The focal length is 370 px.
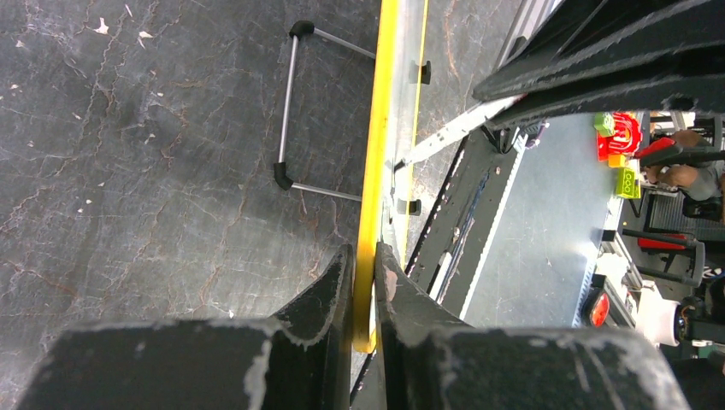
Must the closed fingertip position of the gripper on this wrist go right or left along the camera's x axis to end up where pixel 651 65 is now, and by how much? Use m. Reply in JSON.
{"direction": "right", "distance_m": 0.115}

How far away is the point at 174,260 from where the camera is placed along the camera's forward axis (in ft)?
0.908

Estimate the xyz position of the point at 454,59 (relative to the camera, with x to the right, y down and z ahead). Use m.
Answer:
(0.115, -0.196, 0.492)

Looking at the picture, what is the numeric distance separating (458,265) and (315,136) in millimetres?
262

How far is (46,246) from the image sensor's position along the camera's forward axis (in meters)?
0.230

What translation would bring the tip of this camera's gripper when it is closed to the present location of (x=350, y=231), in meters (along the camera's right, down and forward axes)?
(-0.016, 0.008, 0.232)

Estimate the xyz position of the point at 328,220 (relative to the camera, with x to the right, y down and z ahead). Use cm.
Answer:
(-3.9, 1.4, 36.5)

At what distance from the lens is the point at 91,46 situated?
0.803 feet

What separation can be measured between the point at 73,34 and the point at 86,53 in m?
0.013

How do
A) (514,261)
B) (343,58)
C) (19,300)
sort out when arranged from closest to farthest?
1. (19,300)
2. (343,58)
3. (514,261)

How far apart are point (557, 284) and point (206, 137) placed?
647 millimetres

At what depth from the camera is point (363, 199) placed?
12.9 cm

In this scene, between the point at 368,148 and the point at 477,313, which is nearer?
the point at 368,148

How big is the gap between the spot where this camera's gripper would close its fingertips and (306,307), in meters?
0.064

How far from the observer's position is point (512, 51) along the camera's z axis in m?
0.584

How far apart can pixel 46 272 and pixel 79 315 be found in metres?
0.034

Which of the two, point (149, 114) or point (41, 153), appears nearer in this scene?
point (41, 153)

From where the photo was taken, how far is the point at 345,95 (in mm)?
378

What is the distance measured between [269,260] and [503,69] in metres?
0.240

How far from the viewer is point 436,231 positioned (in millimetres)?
467

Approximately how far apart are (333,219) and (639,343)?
0.338 meters

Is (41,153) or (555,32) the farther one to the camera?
(41,153)

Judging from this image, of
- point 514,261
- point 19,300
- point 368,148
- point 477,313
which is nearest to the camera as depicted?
point 368,148

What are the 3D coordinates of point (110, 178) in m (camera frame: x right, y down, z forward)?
(-0.177, -0.019, 0.251)

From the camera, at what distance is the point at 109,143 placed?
25.1 centimetres

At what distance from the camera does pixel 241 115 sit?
30.9 centimetres

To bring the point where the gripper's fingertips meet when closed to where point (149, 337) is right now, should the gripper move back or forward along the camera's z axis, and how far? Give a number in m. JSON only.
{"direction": "back", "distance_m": 0.114}
